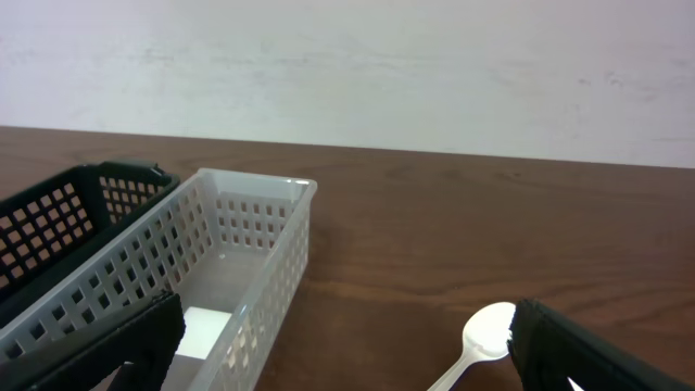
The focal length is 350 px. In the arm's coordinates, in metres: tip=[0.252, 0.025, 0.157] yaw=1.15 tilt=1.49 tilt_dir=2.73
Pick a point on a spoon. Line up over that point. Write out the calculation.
Spoon: pixel (485, 329)
Where the gripper would land: below the image
Offset right in the image ≈ 0.108 m
Offset up in the image ≈ 0.133 m
Image right, in the arm's axes = (cos(yaw), sin(yaw)) = (cos(1.15), sin(1.15)) = (0.408, 0.913)
Image up, in the arm's axes = (-sin(yaw), cos(yaw)) = (-0.913, 0.408)
Move = offset right · image right + offset up · image up = 0.108 · (0.408, 0.913) + 0.133 · (-0.913, 0.408) = (-0.077, 0.153) m
Goal = tip + move = (0.252, 0.025) + (-0.077, 0.153) = (0.175, 0.178) m
Length of the move = √((-0.077)² + 0.153²) = 0.171 m
Lined up already (within 0.02 m)? 0.171 ≥ 0.02, so no
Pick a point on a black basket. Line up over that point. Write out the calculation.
Black basket: pixel (63, 217)
Where the gripper would land: below the image
Offset right in the image ≈ -0.282 m
Offset up in the image ≈ 0.220 m
Image right, in the arm's axes = (cos(yaw), sin(yaw)) = (cos(1.15), sin(1.15)) = (0.408, 0.913)
Image up, in the arm's axes = (-sin(yaw), cos(yaw)) = (-0.913, 0.408)
Move = offset right · image right + offset up · image up = -0.282 · (0.408, 0.913) + 0.220 · (-0.913, 0.408) = (-0.316, -0.168) m
Goal = tip + move = (0.252, 0.025) + (-0.316, -0.168) = (-0.064, -0.143) m
Length of the move = √((-0.316)² + (-0.168)²) = 0.358 m
Lined up already (within 0.02 m)? 0.358 ≥ 0.02, so no
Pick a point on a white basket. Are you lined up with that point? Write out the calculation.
White basket: pixel (215, 246)
Where the gripper would land: below the image
Offset right in the image ≈ -0.149 m
Offset up in the image ≈ 0.241 m
Image right, in the arm's axes = (cos(yaw), sin(yaw)) = (cos(1.15), sin(1.15)) = (0.408, 0.913)
Image up, in the arm's axes = (-sin(yaw), cos(yaw)) = (-0.913, 0.408)
Move = offset right · image right + offset up · image up = -0.149 · (0.408, 0.913) + 0.241 · (-0.913, 0.408) = (-0.281, -0.038) m
Goal = tip + move = (0.252, 0.025) + (-0.281, -0.038) = (-0.029, -0.013) m
Length of the move = √((-0.281)² + (-0.038)²) = 0.284 m
Lined up (within 0.02 m)? 0.284 ≥ 0.02, so no
